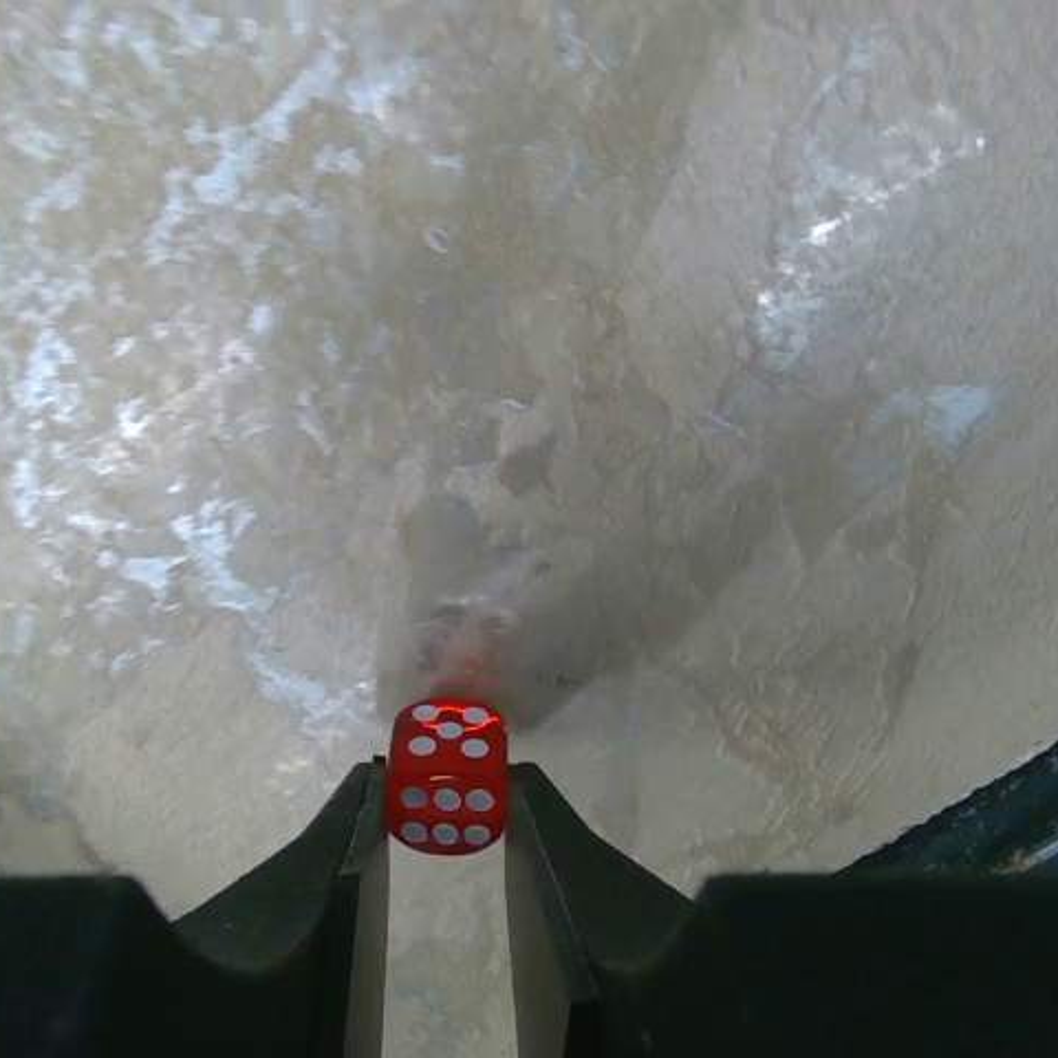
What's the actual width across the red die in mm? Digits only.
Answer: 16
